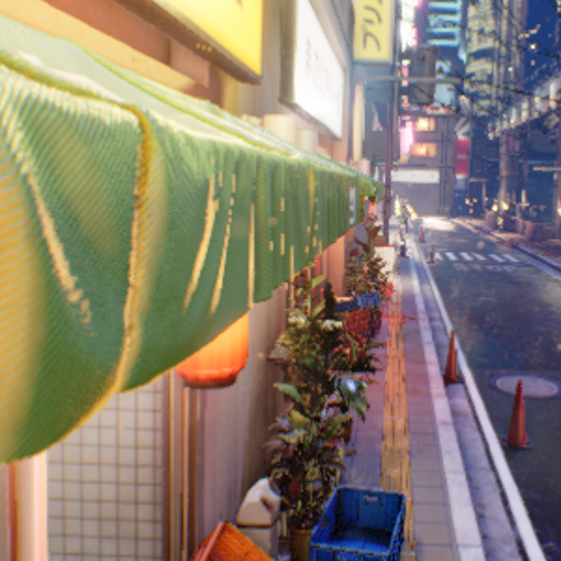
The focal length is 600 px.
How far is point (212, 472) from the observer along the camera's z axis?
15.6ft

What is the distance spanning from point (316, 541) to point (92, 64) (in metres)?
4.22

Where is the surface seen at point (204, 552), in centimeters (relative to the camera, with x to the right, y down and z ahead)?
(-43, 172, 412)

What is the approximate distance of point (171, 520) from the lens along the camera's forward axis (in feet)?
14.8

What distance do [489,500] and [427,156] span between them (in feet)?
217

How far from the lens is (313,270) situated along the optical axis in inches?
461

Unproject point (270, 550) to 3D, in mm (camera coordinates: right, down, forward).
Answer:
(-26, 2055, 4847)

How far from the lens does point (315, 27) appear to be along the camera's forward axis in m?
7.55

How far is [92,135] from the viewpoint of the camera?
1.88 feet

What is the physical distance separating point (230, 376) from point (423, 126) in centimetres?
6942

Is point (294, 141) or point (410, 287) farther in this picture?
point (410, 287)

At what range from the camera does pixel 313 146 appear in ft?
20.2

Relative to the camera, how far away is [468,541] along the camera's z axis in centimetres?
532

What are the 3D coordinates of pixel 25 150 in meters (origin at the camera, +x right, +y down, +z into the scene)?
(-0.18, -0.10, 0.48)

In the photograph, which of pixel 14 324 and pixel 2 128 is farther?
pixel 14 324

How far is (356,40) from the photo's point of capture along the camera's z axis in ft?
40.2

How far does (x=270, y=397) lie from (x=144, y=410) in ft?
7.89

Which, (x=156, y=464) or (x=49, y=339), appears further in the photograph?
(x=156, y=464)

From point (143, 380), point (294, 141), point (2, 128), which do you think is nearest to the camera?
point (2, 128)

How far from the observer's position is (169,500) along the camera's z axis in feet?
14.7

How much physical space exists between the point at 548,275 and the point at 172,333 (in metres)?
24.5

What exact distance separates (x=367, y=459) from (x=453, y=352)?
12.5 ft

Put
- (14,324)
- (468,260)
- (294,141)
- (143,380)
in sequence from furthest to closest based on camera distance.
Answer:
1. (468,260)
2. (294,141)
3. (143,380)
4. (14,324)
